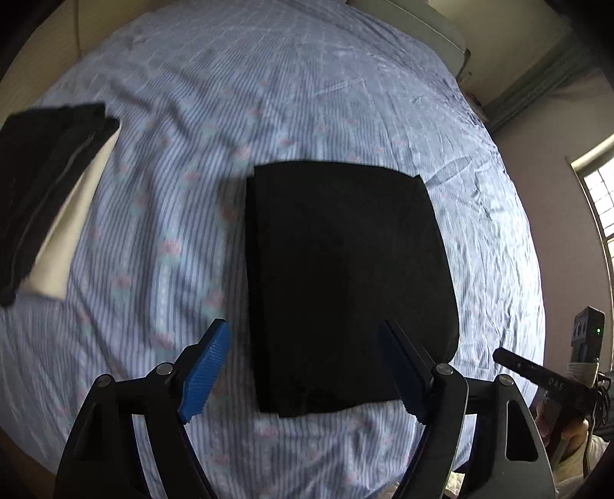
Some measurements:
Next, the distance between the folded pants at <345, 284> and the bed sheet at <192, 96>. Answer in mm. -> ~351 mm
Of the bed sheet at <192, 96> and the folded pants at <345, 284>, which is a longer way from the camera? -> the bed sheet
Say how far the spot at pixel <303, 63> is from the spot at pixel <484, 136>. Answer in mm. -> ~908 mm
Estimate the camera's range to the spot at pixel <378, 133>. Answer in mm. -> ~363 mm
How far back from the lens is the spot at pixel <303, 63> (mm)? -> ~376 mm
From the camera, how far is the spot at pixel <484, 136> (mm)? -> ~723 mm
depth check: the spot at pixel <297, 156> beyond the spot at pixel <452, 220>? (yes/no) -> no
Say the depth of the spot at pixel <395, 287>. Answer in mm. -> ~245 mm
